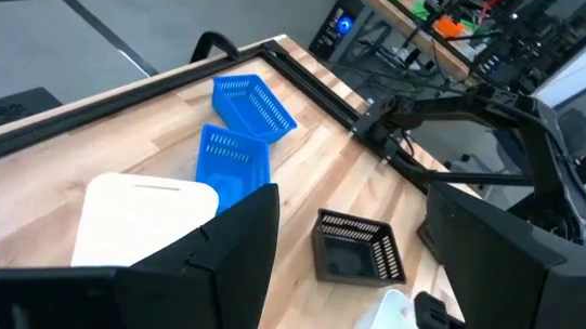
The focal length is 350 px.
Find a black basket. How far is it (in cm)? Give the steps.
Location: (356, 258)
Endpoints: (355, 284), (363, 218)
Size in the image = √((363 − 355)² + (284 − 218)²) = 66 px
Actual size ≈ 11.5 cm
Depth = focal length × actual size / size in the image = 350 × 11.5 / 66 = 61.0 cm
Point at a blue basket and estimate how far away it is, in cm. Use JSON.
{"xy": [250, 110], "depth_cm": 72.2}
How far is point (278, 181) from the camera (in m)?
0.652
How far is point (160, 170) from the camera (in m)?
0.536
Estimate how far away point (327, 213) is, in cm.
59.2
